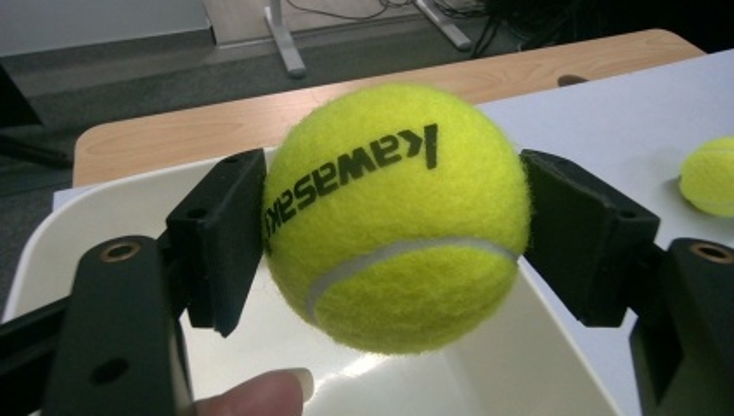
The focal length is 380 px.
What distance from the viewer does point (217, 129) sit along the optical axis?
37.3cm

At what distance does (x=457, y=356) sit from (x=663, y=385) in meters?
0.172

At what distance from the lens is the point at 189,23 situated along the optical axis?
160.4cm

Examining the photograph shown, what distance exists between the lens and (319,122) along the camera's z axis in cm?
9.3

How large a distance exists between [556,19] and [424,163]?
5.624ft

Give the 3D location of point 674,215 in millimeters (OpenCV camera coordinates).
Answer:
(265, 7, 321)

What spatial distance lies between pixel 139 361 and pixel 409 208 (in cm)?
5.2

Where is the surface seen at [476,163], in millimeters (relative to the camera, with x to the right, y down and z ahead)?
(24, -10, 83)

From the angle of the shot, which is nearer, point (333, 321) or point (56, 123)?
point (333, 321)

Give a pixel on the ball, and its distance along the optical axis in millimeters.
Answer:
(397, 217), 78 millimeters

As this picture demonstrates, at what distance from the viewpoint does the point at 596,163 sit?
35.2 cm

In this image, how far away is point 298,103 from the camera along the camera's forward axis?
0.406 meters

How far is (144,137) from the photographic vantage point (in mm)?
357

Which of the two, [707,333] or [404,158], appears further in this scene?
[404,158]

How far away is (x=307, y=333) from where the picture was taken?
0.766 ft

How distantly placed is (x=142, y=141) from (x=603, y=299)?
0.390m

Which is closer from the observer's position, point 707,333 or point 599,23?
point 707,333

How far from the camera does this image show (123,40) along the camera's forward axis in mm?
1570
